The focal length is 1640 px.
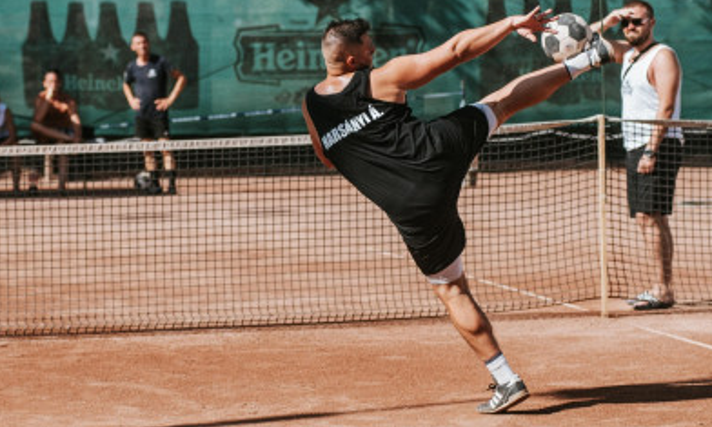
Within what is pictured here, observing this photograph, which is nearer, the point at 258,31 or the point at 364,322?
the point at 364,322

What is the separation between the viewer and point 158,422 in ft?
25.1

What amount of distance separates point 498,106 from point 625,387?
64.1 inches

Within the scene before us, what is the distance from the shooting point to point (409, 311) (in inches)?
426

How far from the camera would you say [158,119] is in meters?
18.9

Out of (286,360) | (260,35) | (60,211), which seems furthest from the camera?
(260,35)

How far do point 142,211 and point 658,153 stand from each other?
7551 mm

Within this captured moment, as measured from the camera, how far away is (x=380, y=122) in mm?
7409

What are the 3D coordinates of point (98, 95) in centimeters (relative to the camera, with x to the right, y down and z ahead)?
(-316, -145, 2023)

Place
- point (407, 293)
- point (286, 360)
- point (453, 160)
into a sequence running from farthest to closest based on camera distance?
point (407, 293), point (286, 360), point (453, 160)

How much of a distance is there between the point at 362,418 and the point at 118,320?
3.36m

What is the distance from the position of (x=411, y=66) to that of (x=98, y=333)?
3.68m

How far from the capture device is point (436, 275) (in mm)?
7676

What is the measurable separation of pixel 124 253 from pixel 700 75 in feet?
30.8

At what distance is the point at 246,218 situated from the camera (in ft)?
52.7

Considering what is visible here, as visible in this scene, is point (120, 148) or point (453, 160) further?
point (120, 148)

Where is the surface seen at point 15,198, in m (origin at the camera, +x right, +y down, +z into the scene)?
(-3.66, -0.16, 17.72)

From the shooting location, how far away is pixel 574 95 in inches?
812

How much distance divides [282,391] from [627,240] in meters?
6.34

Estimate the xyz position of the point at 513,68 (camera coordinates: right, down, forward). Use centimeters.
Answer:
(196, -182, 2039)

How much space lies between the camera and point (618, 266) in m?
13.0

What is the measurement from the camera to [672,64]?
10.3m

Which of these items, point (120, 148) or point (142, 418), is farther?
point (120, 148)
